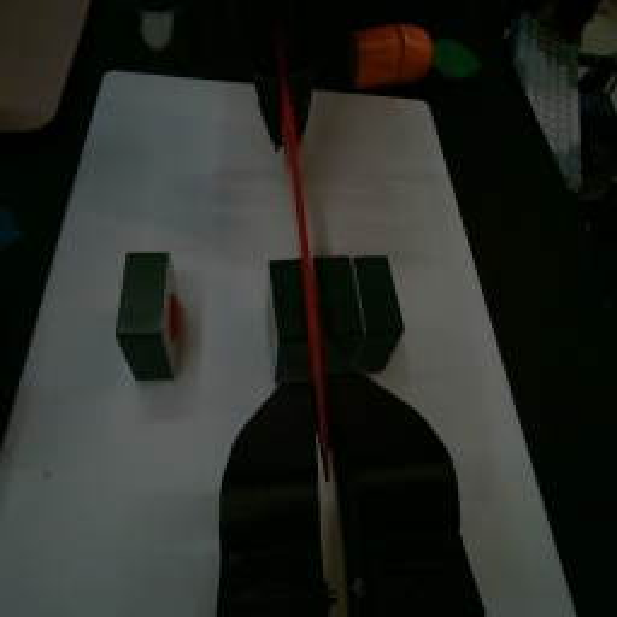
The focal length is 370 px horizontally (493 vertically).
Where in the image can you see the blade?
(302, 222)

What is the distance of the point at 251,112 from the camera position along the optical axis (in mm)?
267

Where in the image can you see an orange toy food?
(386, 49)
